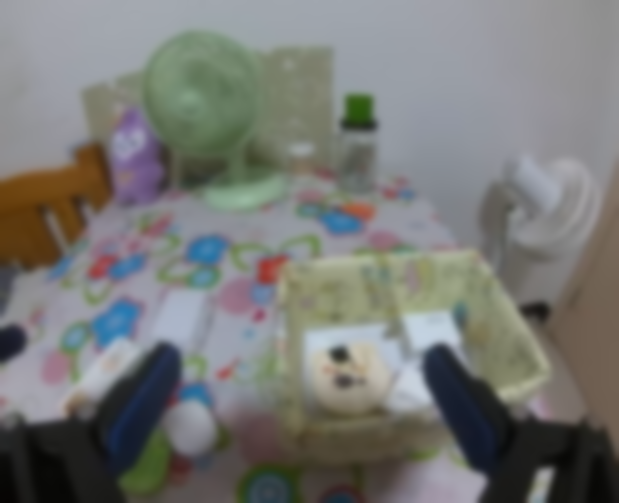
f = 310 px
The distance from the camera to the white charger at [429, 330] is 27.7 centimeters.
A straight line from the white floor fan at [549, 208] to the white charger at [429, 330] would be 56.9 centimeters long.
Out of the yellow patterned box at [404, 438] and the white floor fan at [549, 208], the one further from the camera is the white floor fan.
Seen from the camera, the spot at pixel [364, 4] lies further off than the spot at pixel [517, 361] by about 28.6 centimeters.
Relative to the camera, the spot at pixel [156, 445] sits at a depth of 20.9 centimeters.
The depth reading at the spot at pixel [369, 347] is 28.8 centimeters.
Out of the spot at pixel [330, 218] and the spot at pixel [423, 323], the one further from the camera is the spot at pixel [330, 218].
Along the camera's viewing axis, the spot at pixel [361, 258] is 27.0 centimeters out.
